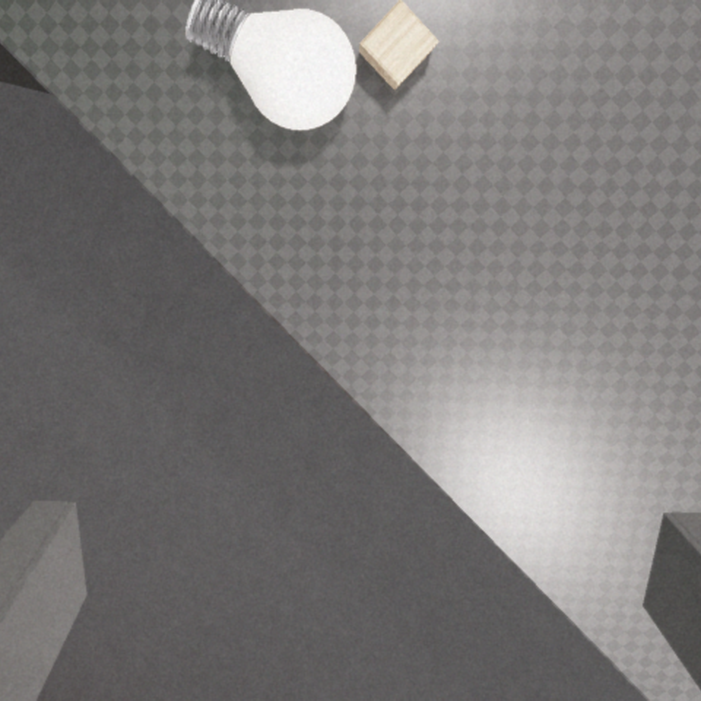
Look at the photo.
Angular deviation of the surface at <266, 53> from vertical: 59 deg
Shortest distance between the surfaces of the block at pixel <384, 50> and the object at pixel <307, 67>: 5 millimetres
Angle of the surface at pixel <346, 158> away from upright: 90 deg
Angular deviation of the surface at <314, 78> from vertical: 67 deg
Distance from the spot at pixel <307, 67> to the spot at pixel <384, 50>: 48 millimetres
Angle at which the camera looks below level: 74 deg
